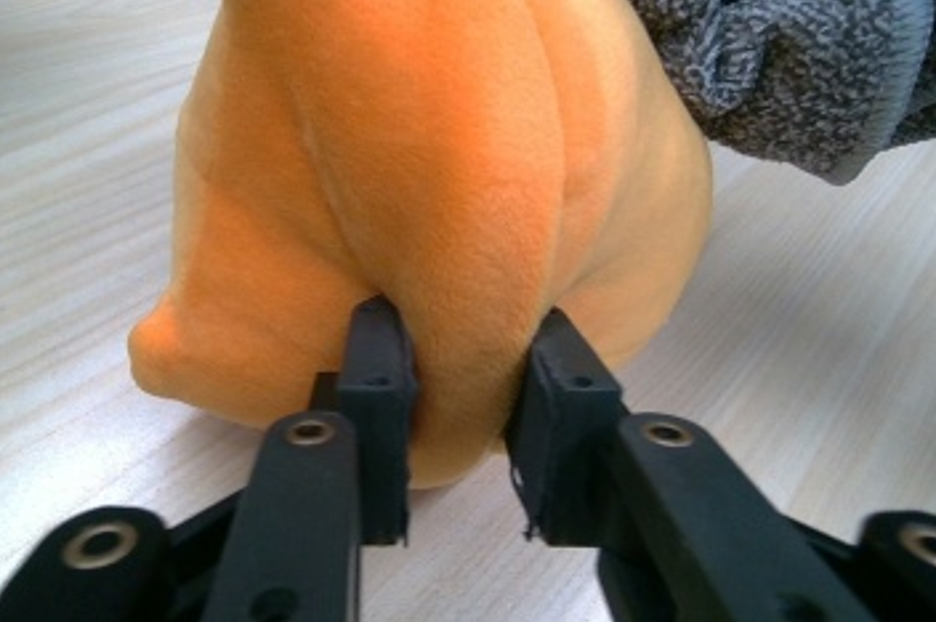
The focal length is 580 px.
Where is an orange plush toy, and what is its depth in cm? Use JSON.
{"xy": [445, 158], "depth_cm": 7.8}
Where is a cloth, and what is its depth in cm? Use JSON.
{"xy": [820, 81], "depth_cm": 12.0}
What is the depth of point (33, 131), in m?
0.204
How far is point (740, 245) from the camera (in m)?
0.237
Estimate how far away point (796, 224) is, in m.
0.253
